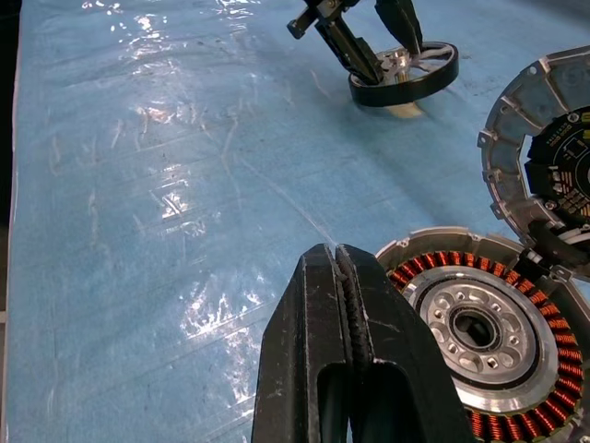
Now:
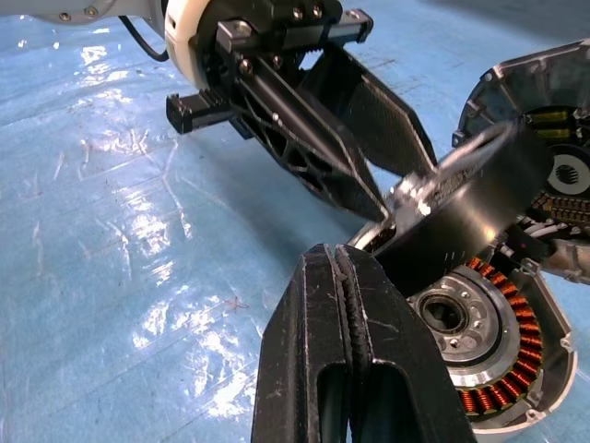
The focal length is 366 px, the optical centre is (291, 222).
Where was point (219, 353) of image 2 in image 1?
hidden
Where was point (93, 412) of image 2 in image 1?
[142, 397]
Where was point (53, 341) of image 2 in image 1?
[105, 315]
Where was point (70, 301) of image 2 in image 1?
[123, 276]
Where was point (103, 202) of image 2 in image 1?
[160, 176]
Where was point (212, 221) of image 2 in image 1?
[271, 209]
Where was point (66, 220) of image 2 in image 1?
[122, 190]
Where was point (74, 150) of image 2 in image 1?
[132, 119]
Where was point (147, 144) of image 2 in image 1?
[206, 120]
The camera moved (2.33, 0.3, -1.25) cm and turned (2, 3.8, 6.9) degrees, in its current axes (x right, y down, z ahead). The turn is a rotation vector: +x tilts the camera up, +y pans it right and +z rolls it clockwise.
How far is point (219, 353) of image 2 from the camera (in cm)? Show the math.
Same point in image 1: hidden, so can't triangulate
Depth ≈ 17.0 cm
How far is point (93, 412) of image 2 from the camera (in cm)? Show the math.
Same point in image 1: (142, 397)
Lens distortion: small
Corrected for the turn = (142, 397) rotated by (-2, -3.8, -6.9) degrees = (134, 437)
Shift in x = 134 - 93 = 41 px
Pixels from centre = 134 - 291 = -157 px
Depth = (focal length × move right - pixels from centre × move ahead) / shift = (366 × 2.33 - (-157) × (-1.25)) / 41 = (852.78 - 196.25) / 41 = 656.53 / 41 = 16.0 cm
